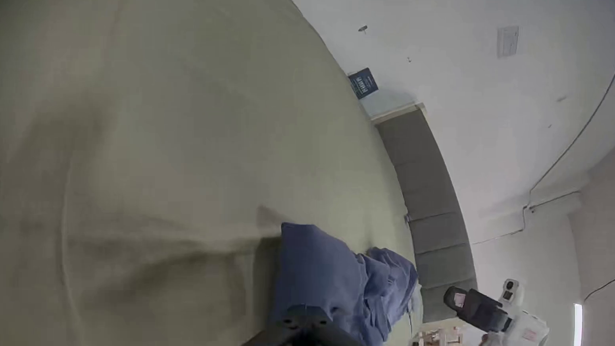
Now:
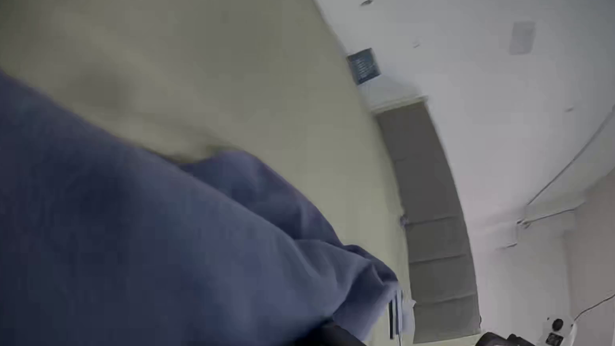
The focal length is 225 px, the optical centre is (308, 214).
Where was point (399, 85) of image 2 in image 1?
[397, 95]
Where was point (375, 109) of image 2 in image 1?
[375, 119]
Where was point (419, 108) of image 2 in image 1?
[416, 115]
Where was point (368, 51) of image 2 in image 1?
[366, 70]
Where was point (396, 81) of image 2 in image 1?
[394, 92]
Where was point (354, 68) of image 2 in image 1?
[355, 85]
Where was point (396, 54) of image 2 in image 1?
[392, 70]
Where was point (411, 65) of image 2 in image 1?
[406, 77]
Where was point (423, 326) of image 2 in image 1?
[430, 307]
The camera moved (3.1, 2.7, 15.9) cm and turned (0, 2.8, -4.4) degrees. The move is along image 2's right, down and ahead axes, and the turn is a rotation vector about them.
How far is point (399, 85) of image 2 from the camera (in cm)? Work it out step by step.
Match in image 1: (397, 95)
Lens distortion: too large to triangulate
Depth by eye ≈ 99.0 cm
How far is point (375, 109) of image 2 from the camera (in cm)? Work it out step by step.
Match in image 1: (375, 119)
Lens distortion: too large to triangulate
Depth by eye ≈ 111.0 cm
